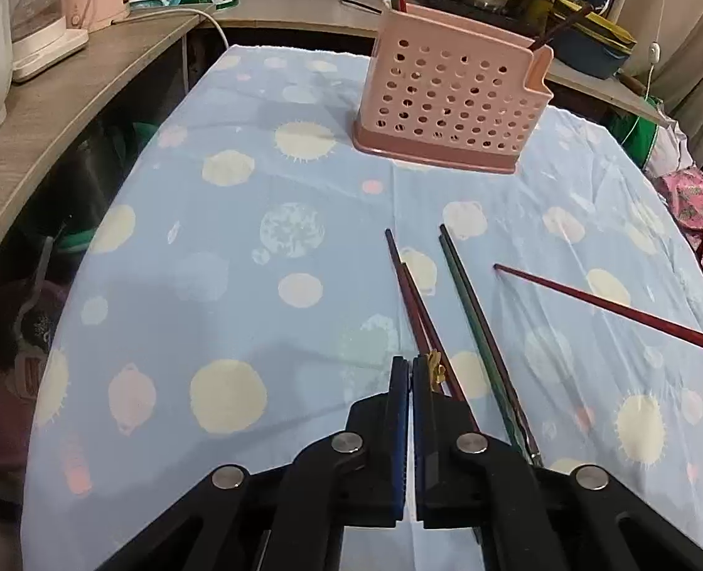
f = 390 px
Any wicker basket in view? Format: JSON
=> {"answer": false}
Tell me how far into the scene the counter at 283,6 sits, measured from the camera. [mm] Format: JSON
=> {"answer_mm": 624}
